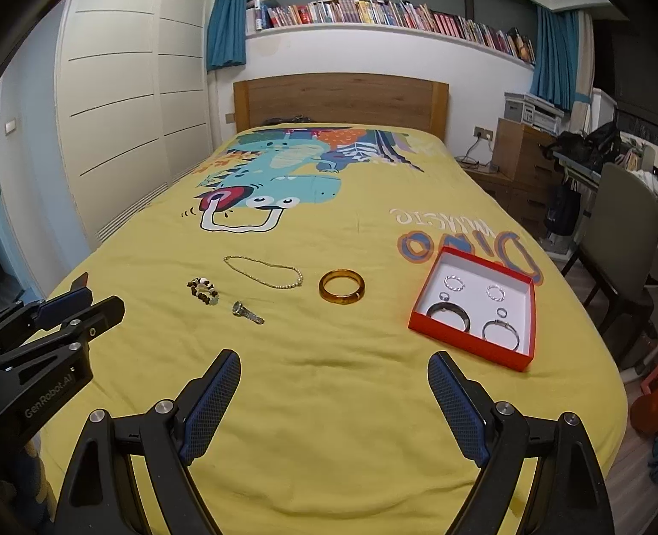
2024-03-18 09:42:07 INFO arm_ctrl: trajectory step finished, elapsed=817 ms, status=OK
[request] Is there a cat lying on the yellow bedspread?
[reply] No, there's no cat.
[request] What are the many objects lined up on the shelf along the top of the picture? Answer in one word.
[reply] Books
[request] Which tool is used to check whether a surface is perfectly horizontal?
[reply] A spirit level
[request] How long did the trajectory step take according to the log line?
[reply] The trajectory step took 817 ms.
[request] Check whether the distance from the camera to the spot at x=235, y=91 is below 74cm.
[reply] No
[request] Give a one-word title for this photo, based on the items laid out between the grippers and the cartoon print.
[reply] Jewellery
